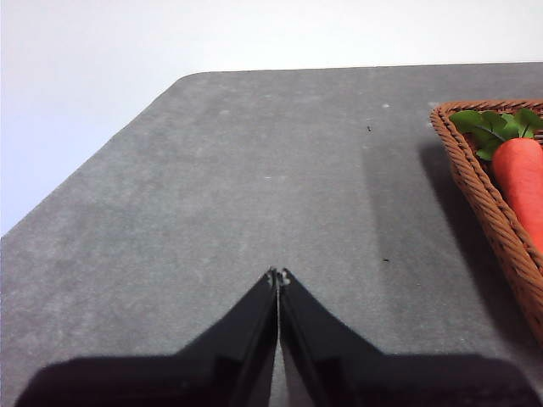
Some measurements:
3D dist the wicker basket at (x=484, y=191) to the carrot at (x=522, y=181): 7 cm.
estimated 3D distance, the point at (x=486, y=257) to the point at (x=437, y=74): 46 cm.
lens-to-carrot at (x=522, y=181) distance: 29 cm.
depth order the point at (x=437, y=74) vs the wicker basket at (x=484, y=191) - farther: The point at (x=437, y=74).
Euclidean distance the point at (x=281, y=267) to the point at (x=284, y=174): 14 cm.
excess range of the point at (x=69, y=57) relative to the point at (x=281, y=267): 47 cm.
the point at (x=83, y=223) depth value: 36 cm.
